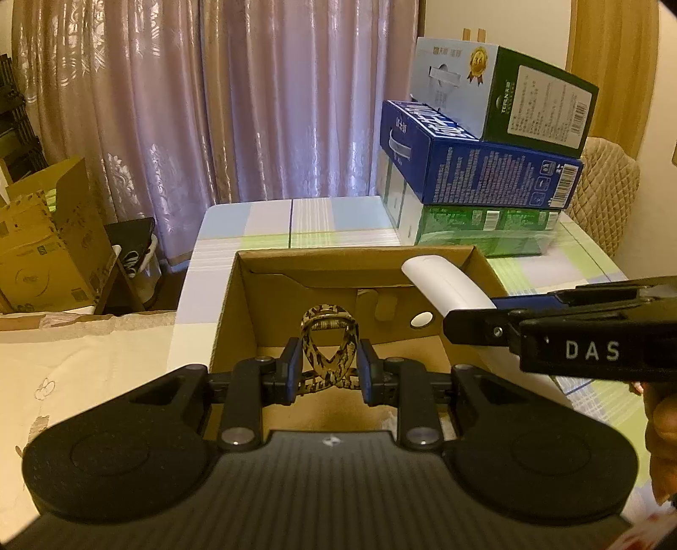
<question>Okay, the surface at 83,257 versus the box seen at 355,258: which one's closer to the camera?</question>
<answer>box seen at 355,258</answer>
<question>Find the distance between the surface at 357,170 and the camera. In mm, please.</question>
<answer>1405</answer>
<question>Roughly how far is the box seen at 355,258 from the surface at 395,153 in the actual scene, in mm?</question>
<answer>264</answer>
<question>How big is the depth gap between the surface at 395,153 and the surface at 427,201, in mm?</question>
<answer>68</answer>
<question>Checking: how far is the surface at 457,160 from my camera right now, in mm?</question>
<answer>348</answer>
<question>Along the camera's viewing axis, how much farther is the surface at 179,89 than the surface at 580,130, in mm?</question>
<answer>724</answer>
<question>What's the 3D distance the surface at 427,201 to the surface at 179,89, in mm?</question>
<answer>1197</answer>
